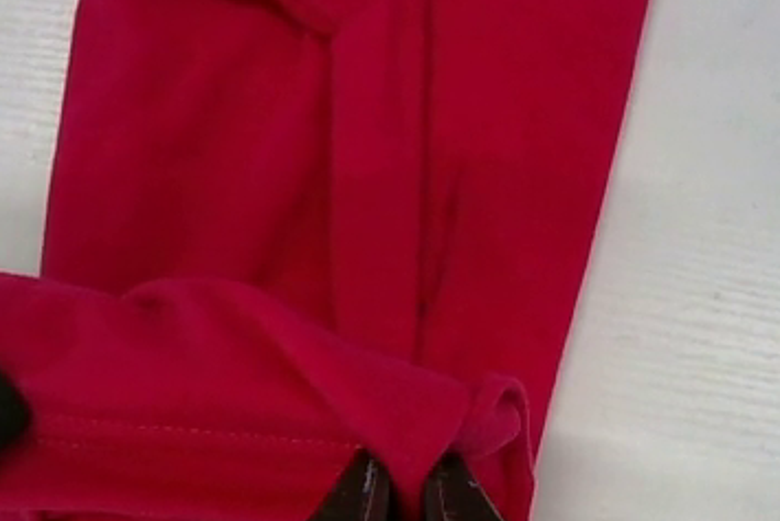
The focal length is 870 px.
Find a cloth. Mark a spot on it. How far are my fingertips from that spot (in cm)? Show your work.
Where the fingertips would meet: pixel (408, 469), depth ≈ 14.9 cm
Cloth: pixel (354, 60), depth ≈ 21.6 cm
Ahead = object depth − fingertip depth = 21.6 − 14.9 = 6.7 cm
Right of the fingertips ≈ -1.3 cm
Down from the fingertips ≈ -9.3 cm
Total distance = √(ahead² + right² + down²) = √(6.7² + (-1.3)² + (-9.3)²) = 11.5 cm
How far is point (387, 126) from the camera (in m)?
0.218
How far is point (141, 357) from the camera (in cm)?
15.0
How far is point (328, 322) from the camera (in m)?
0.223
